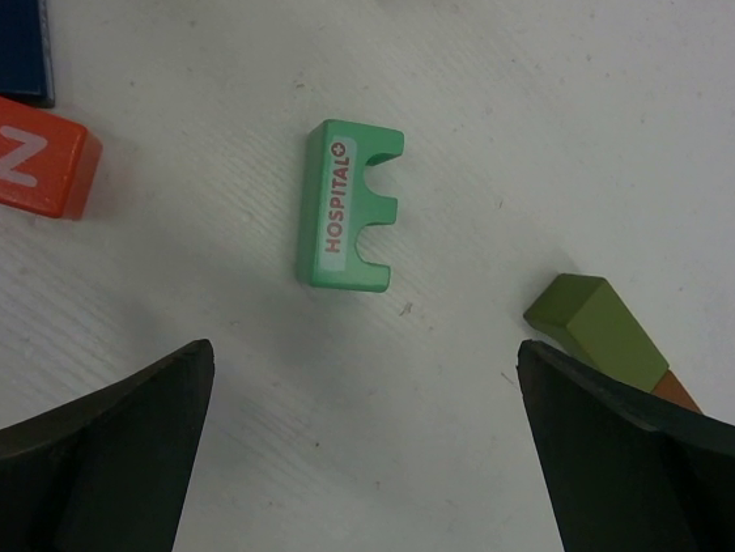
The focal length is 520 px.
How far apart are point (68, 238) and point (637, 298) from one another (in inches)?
9.98

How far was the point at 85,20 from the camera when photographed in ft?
0.564

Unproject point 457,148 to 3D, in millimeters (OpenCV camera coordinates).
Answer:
(38, -54, 218)

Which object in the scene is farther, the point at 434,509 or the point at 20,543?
the point at 434,509

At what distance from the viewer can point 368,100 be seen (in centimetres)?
20.4

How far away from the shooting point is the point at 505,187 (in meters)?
0.228

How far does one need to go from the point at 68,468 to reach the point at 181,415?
0.046m

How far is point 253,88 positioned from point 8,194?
0.087 metres

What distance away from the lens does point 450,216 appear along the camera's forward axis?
0.725ft

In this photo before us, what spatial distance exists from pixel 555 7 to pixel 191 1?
15.4 centimetres

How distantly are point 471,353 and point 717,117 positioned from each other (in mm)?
181

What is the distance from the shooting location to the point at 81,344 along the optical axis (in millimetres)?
180

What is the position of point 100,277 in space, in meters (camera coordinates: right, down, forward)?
(-0.093, 0.001, 0.180)

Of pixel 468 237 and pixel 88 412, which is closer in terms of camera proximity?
pixel 88 412

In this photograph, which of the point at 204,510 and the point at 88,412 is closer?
the point at 88,412

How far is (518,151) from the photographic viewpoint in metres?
0.228

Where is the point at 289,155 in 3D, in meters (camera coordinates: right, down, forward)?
(-0.030, -0.046, 0.197)

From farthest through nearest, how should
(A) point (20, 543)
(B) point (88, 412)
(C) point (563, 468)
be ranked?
(C) point (563, 468)
(B) point (88, 412)
(A) point (20, 543)

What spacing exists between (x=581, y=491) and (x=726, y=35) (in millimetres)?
266

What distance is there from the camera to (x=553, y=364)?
0.396ft

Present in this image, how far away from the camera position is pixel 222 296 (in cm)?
19.4

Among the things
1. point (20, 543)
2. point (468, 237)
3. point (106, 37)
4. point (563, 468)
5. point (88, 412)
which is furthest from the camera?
point (468, 237)

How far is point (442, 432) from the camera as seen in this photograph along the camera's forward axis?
229 mm
